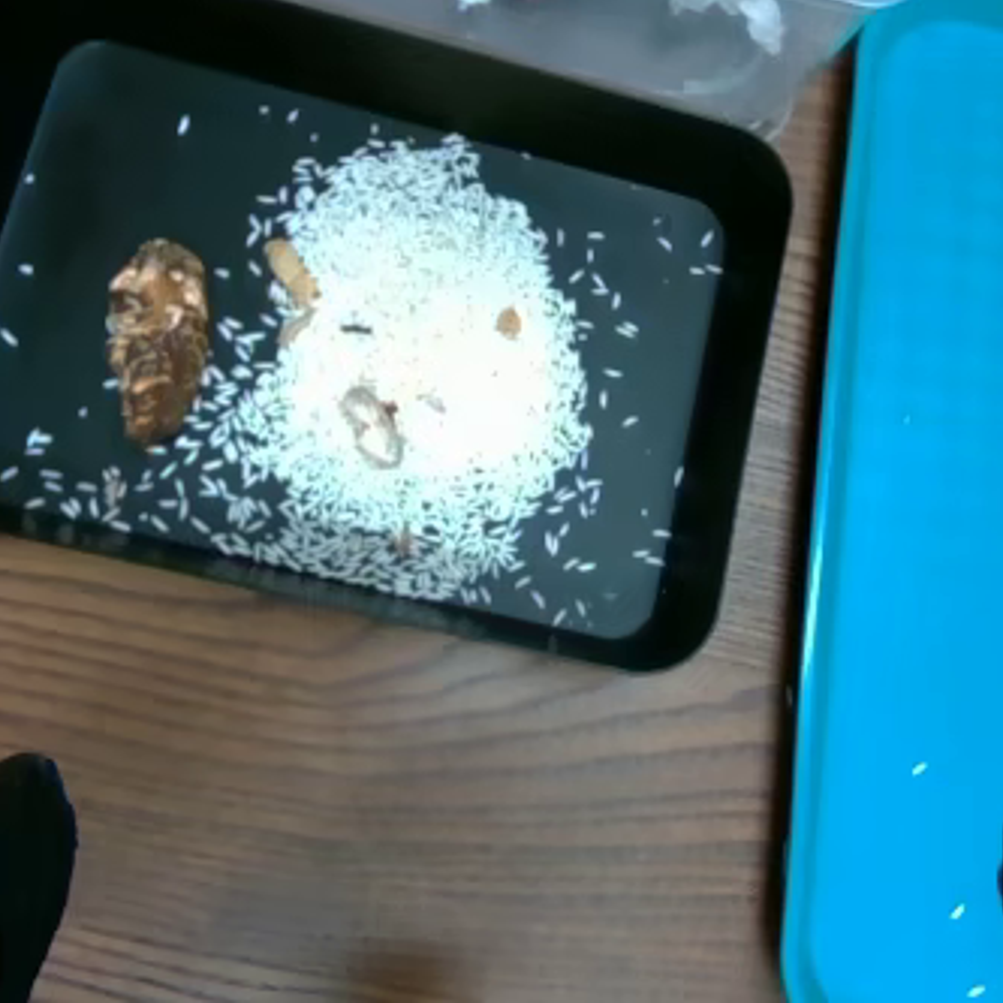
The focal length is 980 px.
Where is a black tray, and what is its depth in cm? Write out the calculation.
Position in the image: (100, 37)
Endpoints: (257, 586), (383, 31)
Size in pixels = √((383 - 257)² + (586 - 31)²) = 569 px
True size ≈ 18.9 cm
Depth = focal length · true size / size in pixels = 980 · 18.9 / 569 = 32.6 cm
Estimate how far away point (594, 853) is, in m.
0.329
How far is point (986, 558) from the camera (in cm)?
36.0
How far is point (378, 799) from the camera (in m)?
0.322
